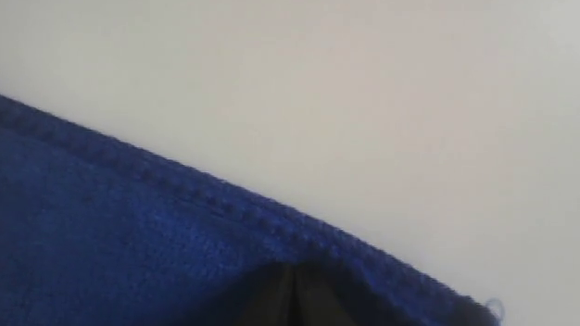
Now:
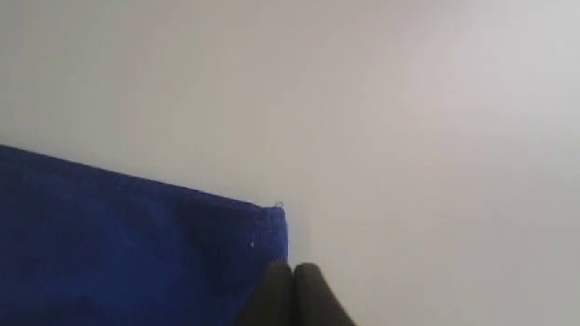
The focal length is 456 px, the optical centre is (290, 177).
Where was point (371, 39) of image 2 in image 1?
out of view
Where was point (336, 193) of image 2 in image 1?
[562, 265]
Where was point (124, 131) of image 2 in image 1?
[206, 113]
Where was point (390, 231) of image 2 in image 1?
out of view
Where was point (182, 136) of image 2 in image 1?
[297, 130]
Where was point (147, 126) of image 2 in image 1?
[243, 107]
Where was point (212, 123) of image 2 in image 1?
[351, 111]
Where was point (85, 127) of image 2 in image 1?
[147, 100]
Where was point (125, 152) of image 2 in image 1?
[204, 148]
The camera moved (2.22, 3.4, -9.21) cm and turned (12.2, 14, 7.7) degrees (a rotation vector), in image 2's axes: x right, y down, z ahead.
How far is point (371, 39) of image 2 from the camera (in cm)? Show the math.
In image 1: out of view, so can't triangulate
Estimated depth ≈ 23.9 cm
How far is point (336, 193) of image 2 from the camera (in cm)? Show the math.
In image 1: (562, 265)
Lens distortion: small
Corrected for the turn = (562, 265) rotated by (-12.2, -14, -7.7) degrees = (453, 327)
Disparity in y = 327 - 193 = 134 px
Pixels from centre = 327 - 177 = 150 px
Depth = (focal length × move down - pixels from centre × move ahead) / disparity = (456 × 3.4 - 150 × (-9.21)) / 134 = (1550.4 - (-1381.5)) / 134 = 2931.9 / 134 = 21.9 cm
